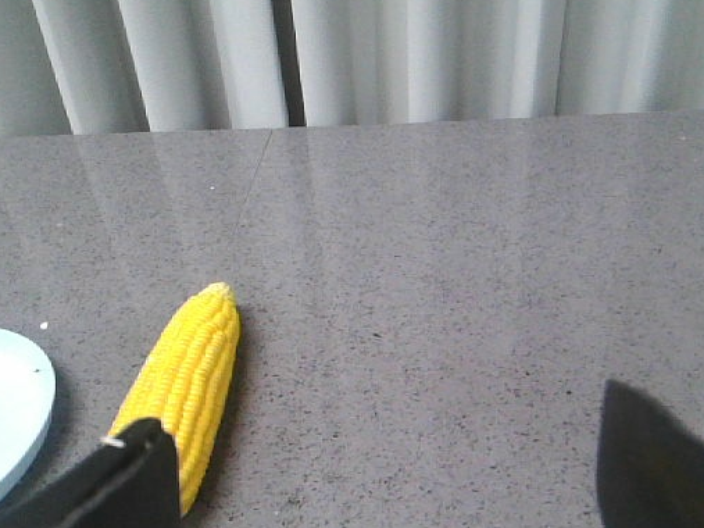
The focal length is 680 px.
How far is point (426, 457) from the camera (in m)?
0.36
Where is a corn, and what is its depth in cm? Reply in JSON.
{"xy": [181, 386], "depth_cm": 35.5}
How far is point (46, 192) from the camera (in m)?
0.65
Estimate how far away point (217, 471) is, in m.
0.36
